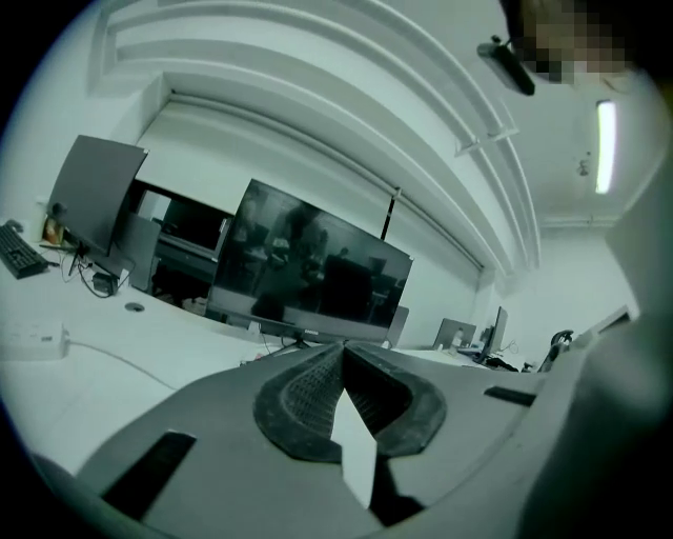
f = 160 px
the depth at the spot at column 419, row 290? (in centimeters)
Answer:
122.3 cm.
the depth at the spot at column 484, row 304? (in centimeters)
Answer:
160.6 cm.
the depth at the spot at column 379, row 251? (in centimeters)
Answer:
52.2 cm.
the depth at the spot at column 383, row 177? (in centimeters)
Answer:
96.0 cm.
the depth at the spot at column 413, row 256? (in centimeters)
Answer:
117.3 cm.
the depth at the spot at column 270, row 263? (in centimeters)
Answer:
39.6 cm.
